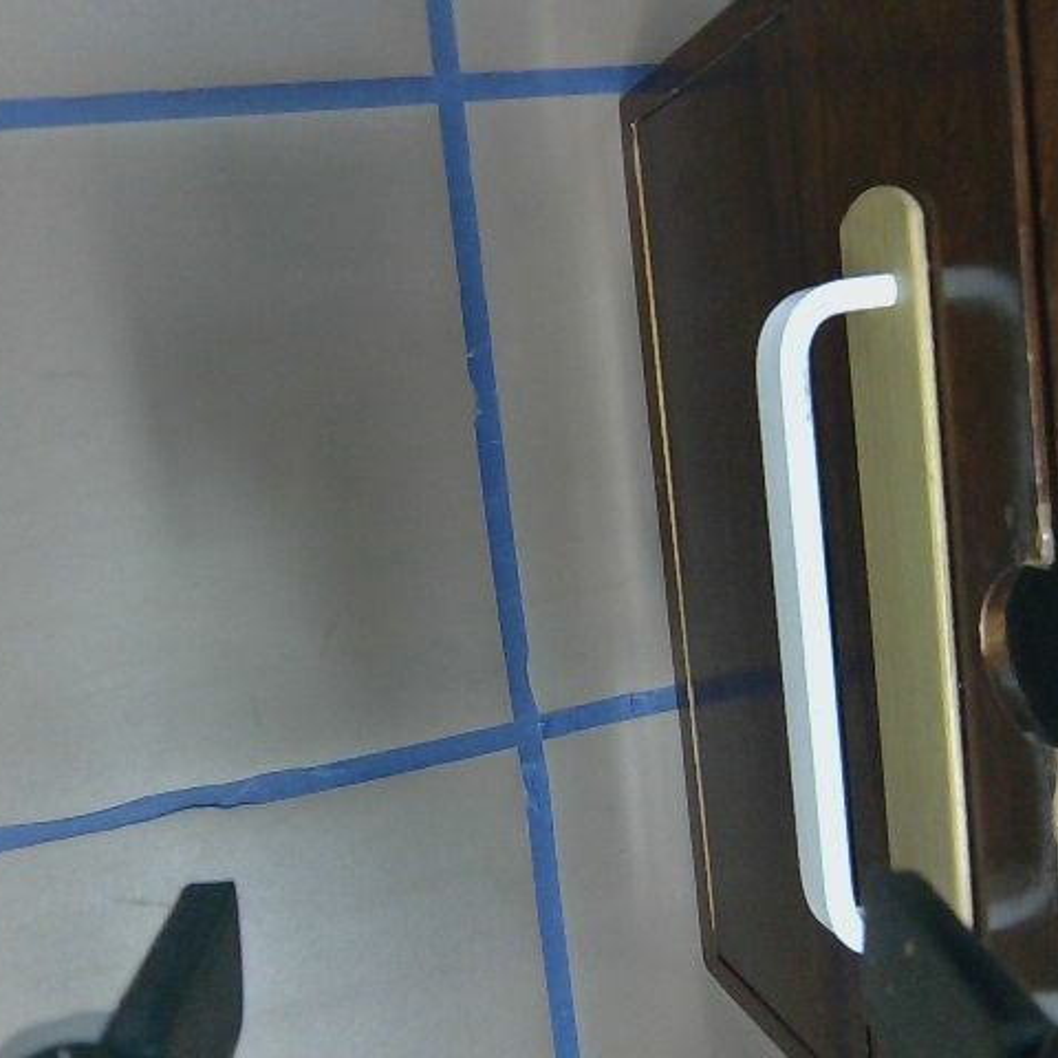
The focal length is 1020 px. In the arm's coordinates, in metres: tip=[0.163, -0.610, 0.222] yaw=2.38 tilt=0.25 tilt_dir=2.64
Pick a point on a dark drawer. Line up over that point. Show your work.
Dark drawer: pixel (814, 618)
Going straight down, the gripper lands at: (358, 661)
Error right in the image ≈ 0.088 m
Error up in the image ≈ 0.032 m
Image right, in the arm's axes = (cos(yaw), sin(yaw)) = (cos(2.38), sin(2.38)) = (-0.724, 0.690)
Image up, in the arm's axes = (-sin(yaw), cos(yaw)) = (-0.690, -0.724)
Move = error right · image right + error up · image up = 0.088 · (-0.724, 0.690) + 0.032 · (-0.690, -0.724) = (-0.086, 0.038) m
New position = tip + move = (0.163, -0.610) + (-0.086, 0.038) = (0.077, -0.572) m
Length of the move = √((-0.086)² + 0.038²) = 0.094 m
Lined up before moving (within 0.02 m)? 0.094 ≥ 0.02, so no
